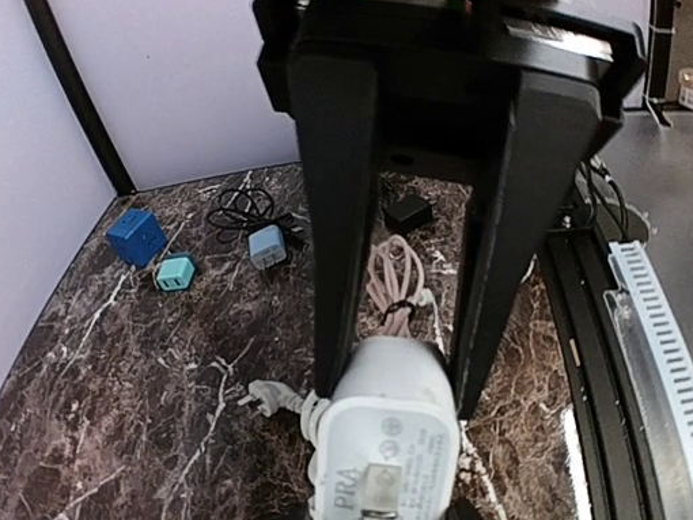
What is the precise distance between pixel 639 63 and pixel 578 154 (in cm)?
3.5

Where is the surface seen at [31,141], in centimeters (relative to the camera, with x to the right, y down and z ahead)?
(-53.8, -20.4, 65.6)

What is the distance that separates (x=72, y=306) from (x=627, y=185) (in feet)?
2.629

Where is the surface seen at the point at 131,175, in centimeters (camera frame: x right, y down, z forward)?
(-45.2, -17.7, 89.8)

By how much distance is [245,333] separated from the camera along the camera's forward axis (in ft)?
1.641

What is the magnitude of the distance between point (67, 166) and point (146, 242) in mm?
293

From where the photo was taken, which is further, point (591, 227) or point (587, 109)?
point (591, 227)

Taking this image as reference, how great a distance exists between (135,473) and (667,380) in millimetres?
508

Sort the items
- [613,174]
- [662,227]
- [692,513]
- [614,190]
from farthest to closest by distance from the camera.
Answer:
[613,174]
[614,190]
[662,227]
[692,513]

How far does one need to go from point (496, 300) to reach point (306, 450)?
1.092 ft

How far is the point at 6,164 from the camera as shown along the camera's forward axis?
0.602 metres

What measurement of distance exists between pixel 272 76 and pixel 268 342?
0.398 m

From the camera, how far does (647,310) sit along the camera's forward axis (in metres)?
0.395

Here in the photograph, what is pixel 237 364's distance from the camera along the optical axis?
469mm

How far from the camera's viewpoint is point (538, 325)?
1.382 ft

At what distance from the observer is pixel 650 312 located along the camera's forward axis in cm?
39.1

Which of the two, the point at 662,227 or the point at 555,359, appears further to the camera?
the point at 662,227

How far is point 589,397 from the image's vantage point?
0.356 meters

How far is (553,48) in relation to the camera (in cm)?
9.2

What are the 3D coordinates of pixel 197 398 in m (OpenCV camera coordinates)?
(-0.153, 0.140, 0.447)

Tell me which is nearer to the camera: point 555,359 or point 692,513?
point 692,513

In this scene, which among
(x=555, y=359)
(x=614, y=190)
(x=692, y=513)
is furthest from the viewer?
(x=614, y=190)

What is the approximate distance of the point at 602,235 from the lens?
484mm
